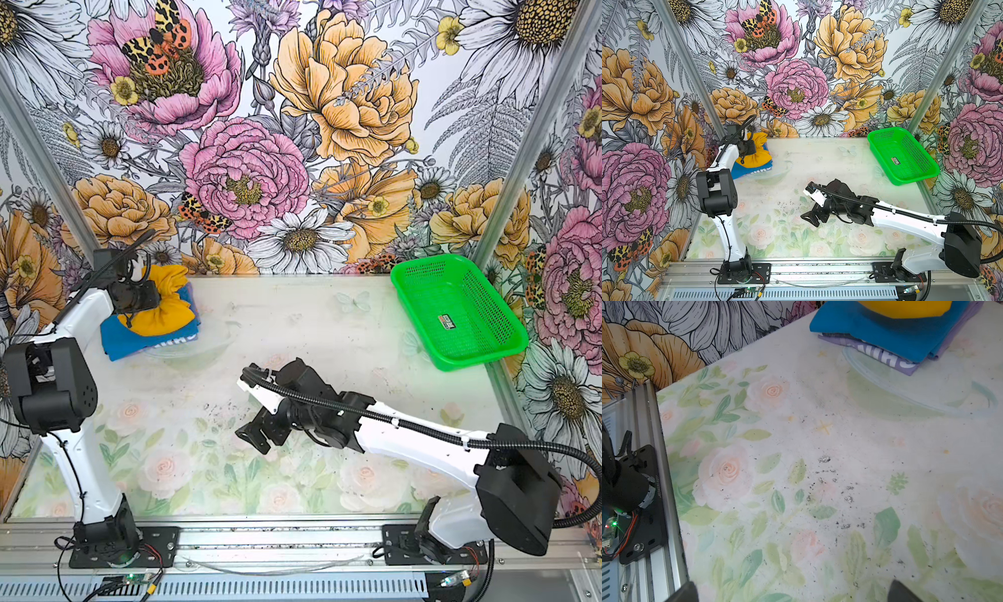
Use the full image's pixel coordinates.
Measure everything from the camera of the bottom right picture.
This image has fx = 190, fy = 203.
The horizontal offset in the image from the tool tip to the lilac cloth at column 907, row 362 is 0.205 metres right.
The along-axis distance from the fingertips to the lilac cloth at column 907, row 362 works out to 0.324 metres.
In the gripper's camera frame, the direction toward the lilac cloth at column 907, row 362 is up.
